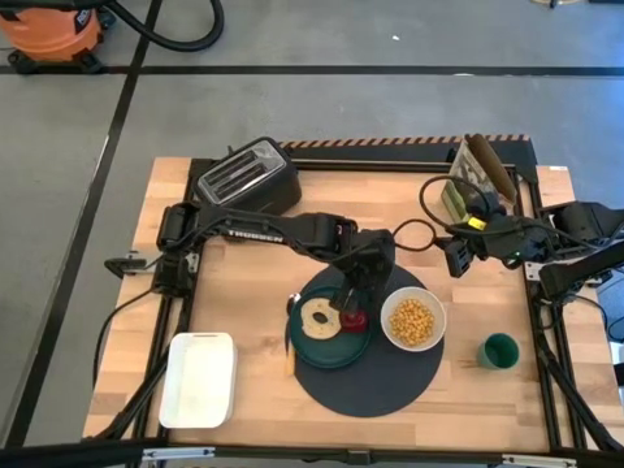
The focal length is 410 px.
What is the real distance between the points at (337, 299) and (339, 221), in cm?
17.6
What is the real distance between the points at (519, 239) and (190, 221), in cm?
53.6
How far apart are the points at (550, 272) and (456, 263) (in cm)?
37.0
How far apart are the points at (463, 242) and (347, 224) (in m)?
0.205
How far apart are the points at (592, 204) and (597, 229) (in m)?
0.042
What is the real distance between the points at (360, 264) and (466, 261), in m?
0.212
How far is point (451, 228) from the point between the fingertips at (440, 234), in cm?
2.6
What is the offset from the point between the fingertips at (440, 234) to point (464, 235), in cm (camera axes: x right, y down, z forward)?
4.5, 0.2, -0.9
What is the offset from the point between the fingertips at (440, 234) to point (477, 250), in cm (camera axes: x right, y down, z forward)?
4.7, 2.7, -8.3
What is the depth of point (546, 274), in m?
0.928
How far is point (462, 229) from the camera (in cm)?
78.2
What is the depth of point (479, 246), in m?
0.705
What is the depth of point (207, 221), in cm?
66.5
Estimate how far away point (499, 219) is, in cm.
60.3
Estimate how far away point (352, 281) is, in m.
0.846
